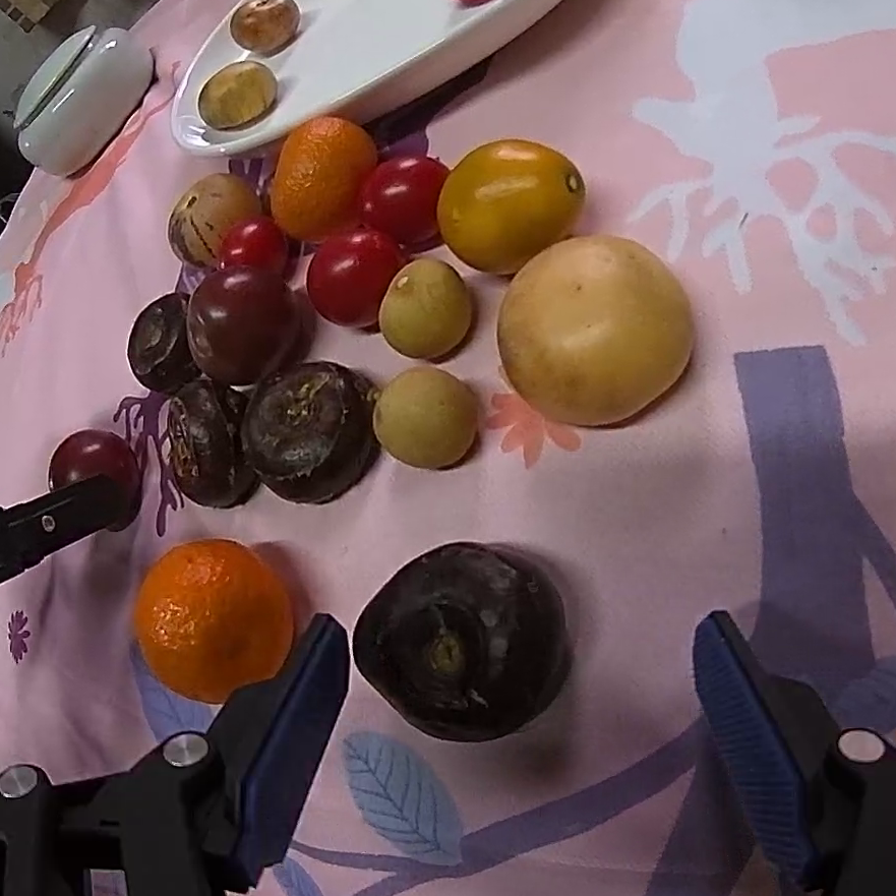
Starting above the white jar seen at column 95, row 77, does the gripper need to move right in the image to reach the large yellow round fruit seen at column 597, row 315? yes
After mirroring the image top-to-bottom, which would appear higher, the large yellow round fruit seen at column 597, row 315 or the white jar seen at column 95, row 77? the large yellow round fruit
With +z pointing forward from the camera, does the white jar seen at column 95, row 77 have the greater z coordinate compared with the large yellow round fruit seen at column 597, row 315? yes
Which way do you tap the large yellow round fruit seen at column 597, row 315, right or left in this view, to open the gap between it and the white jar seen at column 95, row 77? right
